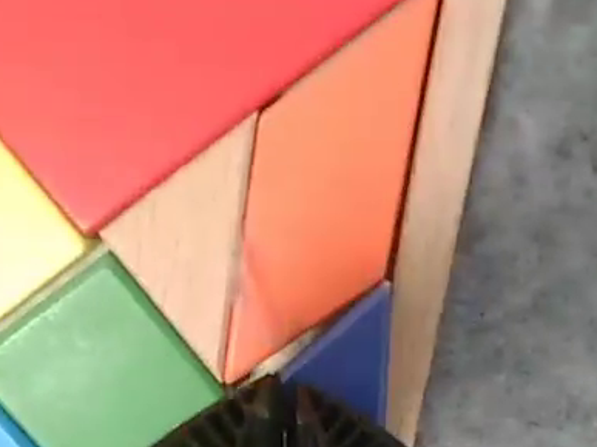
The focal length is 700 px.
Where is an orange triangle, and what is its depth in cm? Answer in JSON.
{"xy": [332, 181], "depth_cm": 12.4}
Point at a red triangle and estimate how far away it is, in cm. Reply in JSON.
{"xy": [125, 57], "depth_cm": 11.8}
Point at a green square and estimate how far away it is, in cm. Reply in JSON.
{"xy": [94, 372], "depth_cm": 13.3}
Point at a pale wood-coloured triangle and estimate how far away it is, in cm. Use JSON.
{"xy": [187, 248], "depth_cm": 12.8}
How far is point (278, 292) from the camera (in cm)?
13.0
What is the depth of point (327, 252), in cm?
12.7
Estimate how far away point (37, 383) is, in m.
0.134
